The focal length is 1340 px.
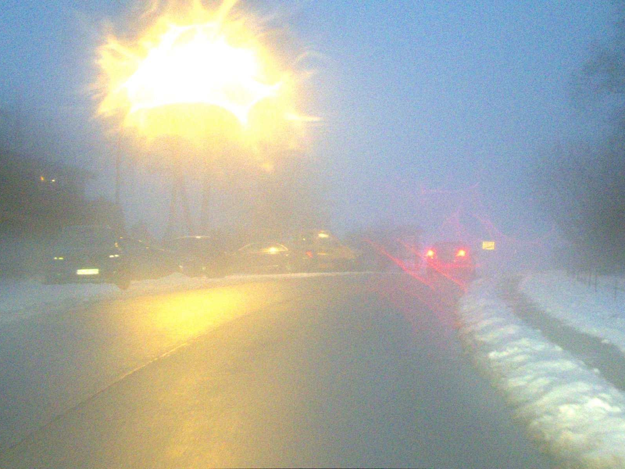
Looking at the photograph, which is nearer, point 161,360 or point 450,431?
point 450,431

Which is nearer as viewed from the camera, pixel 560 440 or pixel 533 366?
pixel 560 440

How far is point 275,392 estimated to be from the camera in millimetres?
11809

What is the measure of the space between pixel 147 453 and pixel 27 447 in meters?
0.78

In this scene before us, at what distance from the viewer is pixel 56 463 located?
8.33m

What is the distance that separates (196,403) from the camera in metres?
11.0

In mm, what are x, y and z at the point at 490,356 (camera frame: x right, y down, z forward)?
(1921, 1309, 14472)

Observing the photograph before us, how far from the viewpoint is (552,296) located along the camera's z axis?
2545 centimetres

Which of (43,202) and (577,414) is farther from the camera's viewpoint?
(43,202)

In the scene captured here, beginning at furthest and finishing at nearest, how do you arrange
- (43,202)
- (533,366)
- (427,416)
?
1. (43,202)
2. (533,366)
3. (427,416)

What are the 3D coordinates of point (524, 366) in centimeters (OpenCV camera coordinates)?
(204, 127, 1291)

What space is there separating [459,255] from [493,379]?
40994 millimetres

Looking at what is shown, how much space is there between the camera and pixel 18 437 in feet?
30.2

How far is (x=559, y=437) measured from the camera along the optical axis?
906 centimetres

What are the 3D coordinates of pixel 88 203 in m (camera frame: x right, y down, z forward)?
(-7.41, -1.02, 44.20)

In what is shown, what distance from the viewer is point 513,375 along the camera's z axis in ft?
41.7

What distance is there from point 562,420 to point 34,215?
31.3 m

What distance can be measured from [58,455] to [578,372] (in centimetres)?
535

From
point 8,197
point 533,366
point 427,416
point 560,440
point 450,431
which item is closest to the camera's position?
point 560,440

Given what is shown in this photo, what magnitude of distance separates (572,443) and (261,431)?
2241 millimetres

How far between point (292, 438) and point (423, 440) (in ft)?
3.09

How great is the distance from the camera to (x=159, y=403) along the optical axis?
432 inches

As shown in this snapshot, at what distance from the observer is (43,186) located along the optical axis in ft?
143
